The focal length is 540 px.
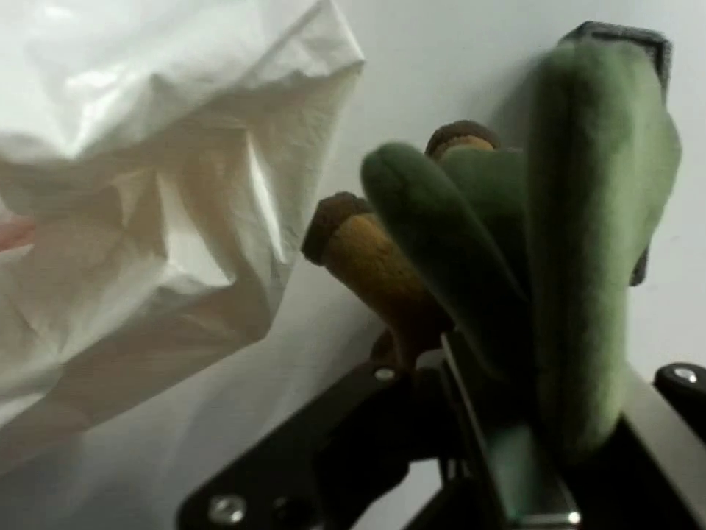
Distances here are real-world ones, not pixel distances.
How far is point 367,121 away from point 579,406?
0.224 metres

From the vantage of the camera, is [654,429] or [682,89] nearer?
[654,429]

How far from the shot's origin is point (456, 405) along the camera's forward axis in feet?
0.335

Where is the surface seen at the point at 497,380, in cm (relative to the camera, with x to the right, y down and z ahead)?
(2.8, 2.3, 10.4)

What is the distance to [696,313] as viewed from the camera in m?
0.301

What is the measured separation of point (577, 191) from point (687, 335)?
290mm

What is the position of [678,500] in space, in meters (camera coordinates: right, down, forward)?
(0.047, 0.034, 0.074)

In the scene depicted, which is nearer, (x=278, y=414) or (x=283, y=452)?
(x=283, y=452)

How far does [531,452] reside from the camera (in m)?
0.084

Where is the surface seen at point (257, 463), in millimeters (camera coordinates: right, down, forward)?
(-16, 33, 91)

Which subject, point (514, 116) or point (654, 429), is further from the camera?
point (514, 116)

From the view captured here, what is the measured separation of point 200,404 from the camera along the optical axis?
29.0 centimetres

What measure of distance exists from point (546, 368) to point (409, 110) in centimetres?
22.1

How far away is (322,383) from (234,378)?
0.046 metres

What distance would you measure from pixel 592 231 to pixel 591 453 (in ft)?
0.129

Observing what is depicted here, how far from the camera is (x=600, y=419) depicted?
84 millimetres

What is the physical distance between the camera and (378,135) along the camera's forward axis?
11.17 inches

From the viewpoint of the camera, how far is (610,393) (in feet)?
0.271

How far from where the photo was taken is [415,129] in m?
0.285

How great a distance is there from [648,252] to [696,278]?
1.51 inches

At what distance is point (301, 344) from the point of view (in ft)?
0.954
